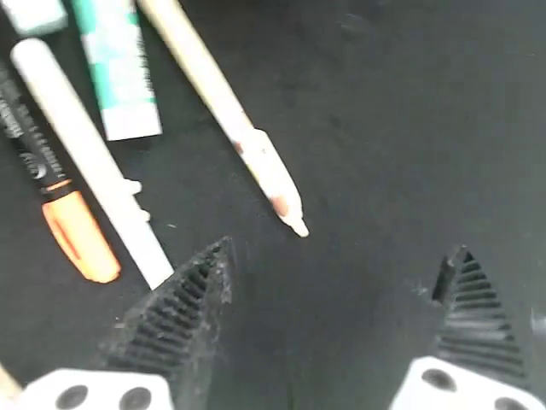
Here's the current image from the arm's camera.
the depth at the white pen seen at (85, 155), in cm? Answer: ~16.2 cm.
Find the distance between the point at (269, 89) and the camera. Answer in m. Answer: ~0.193 m.
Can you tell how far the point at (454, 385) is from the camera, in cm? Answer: ~7.3 cm.
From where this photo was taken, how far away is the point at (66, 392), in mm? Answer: ~72 mm.
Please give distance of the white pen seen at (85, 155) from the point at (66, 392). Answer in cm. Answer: ~11.4 cm.
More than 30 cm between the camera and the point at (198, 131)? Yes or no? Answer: No.
